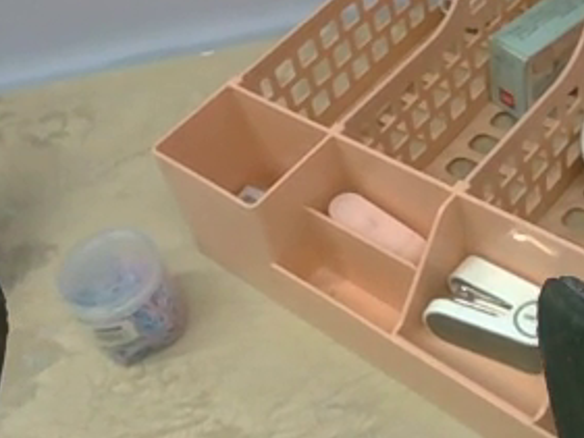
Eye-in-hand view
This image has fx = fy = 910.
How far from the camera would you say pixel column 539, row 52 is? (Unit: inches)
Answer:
about 20.6 inches
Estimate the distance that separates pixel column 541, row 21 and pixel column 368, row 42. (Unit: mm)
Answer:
about 114 millimeters
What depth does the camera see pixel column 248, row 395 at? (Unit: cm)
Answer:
about 48.4 centimeters
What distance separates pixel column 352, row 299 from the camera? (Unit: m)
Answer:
about 0.488 meters
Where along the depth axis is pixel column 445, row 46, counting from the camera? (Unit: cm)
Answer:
about 51.4 centimeters
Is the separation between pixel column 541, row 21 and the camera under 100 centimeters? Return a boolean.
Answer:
true
